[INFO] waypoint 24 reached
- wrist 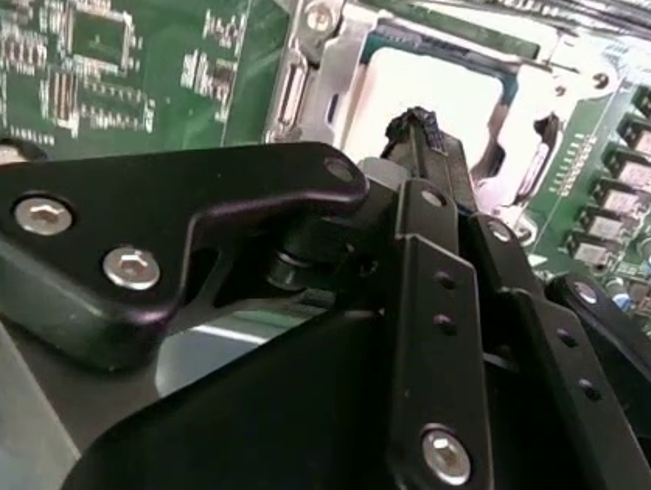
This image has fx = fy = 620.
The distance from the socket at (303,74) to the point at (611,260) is one hundred twenty-four millimetres.
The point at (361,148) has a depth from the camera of one hundred eighty millimetres.
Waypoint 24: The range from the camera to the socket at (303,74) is one hundred seventy-one millimetres.
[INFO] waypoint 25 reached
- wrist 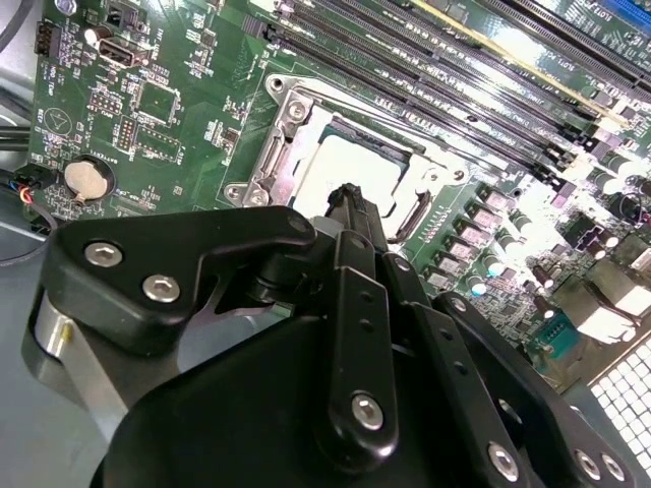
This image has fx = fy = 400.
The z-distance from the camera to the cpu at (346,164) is one hundred eighty-four millimetres.
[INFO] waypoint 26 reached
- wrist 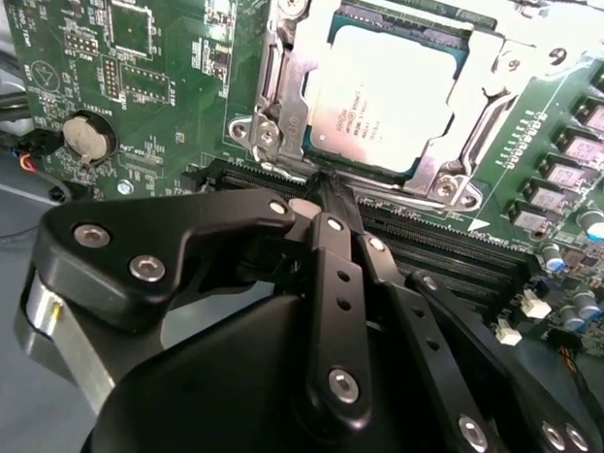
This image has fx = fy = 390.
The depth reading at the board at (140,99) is one hundred fifty-five millimetres.
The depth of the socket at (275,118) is one hundred forty-two millimetres.
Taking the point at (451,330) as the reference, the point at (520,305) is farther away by fifty-one millimetres.
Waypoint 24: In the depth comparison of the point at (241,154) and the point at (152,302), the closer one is the point at (152,302).
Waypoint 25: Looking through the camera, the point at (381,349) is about eighty millimetres away.
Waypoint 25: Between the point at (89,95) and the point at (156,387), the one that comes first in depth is the point at (156,387).
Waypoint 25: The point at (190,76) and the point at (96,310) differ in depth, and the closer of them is the point at (96,310).
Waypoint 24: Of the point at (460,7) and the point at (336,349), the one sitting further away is the point at (460,7).
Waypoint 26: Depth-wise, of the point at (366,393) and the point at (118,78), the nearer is the point at (366,393).
